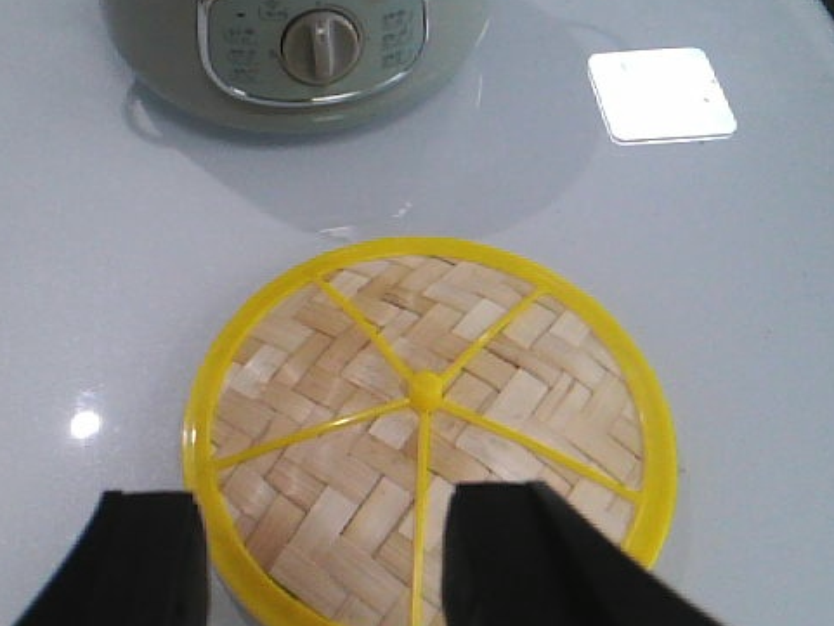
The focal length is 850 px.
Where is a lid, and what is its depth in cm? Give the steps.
Pixel: (397, 371)
Edges: (220, 574), (617, 325)
Apparent size = √((617 - 220)² + (574 - 325)²) = 469 px
Real size ≈ 22.1 cm
Distance from the camera = focal length × real size / apparent size = 850 × 22.1 / 469 = 40.1 cm
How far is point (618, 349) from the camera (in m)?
0.408
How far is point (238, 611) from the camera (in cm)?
36.6
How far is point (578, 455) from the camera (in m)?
0.369
